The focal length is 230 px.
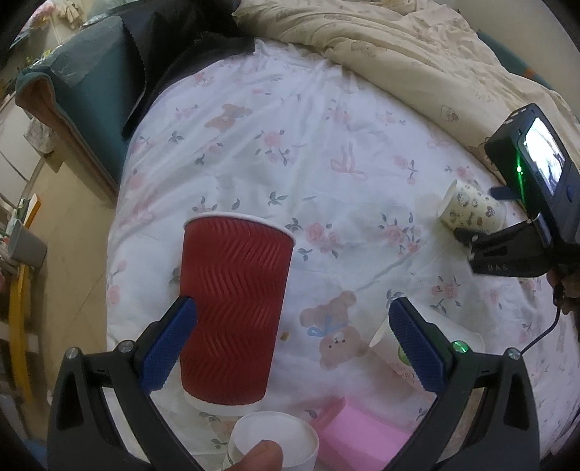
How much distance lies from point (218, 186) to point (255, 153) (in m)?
0.058

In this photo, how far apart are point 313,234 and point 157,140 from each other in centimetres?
22.8

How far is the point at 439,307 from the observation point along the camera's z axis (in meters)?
0.185

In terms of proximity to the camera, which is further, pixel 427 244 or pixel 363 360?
pixel 427 244

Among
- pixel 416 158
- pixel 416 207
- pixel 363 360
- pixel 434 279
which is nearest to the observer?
pixel 363 360

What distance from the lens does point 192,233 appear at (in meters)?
0.137

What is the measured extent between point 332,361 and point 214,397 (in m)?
0.100

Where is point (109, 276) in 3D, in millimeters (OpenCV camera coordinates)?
(-180, 42, 171)

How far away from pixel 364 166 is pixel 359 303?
157mm

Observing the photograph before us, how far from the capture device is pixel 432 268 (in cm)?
20.3

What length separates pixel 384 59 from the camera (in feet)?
0.939

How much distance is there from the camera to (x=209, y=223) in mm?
132

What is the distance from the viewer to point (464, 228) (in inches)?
7.53

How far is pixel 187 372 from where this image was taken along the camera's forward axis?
11.4cm

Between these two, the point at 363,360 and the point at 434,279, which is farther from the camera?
the point at 434,279

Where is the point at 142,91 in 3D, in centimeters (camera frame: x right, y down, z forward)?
(-23.2, -22.4, 24.4)

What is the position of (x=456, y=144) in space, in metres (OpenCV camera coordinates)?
(0.271, -0.148, 0.273)

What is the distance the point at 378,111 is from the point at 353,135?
90 mm

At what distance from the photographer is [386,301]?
7.41 inches

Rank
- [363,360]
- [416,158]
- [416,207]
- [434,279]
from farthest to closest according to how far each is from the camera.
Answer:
[416,158]
[416,207]
[434,279]
[363,360]

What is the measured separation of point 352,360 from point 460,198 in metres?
0.194

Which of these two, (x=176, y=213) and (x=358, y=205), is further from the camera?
(x=358, y=205)

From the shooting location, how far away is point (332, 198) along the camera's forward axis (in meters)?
0.228
